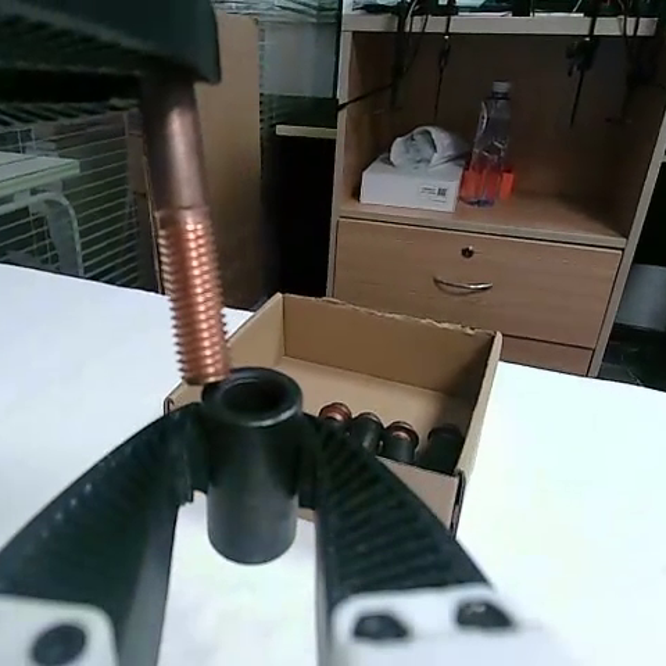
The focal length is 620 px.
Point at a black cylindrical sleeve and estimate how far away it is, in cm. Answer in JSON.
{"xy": [253, 489], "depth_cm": 12.8}
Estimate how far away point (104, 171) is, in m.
1.269
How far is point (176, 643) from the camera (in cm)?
25.4
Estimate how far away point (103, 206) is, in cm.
129.3
